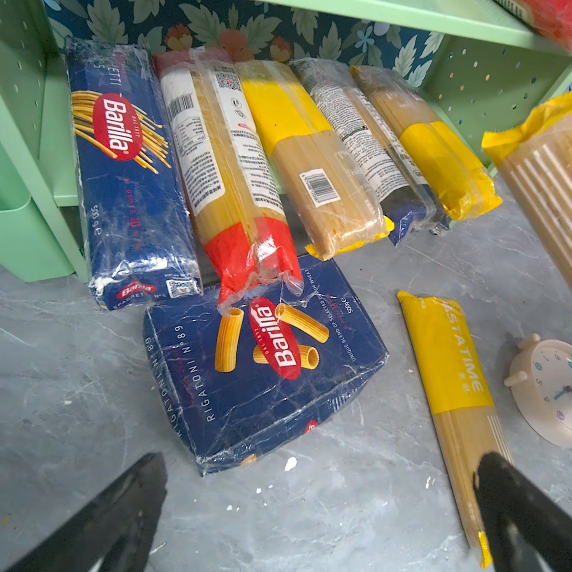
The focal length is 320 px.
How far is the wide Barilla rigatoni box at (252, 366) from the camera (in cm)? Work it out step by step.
True span ≈ 20.5 cm
Edge pixels: (161, 397), (374, 326)
Span in the image = √((374 - 161)² + (397 - 326)²) = 225 px
Depth = focal length · true span / span in the image = 320 · 20.5 / 225 = 29.2 cm
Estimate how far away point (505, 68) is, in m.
0.399
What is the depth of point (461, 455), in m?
0.338
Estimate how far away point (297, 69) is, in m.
0.409
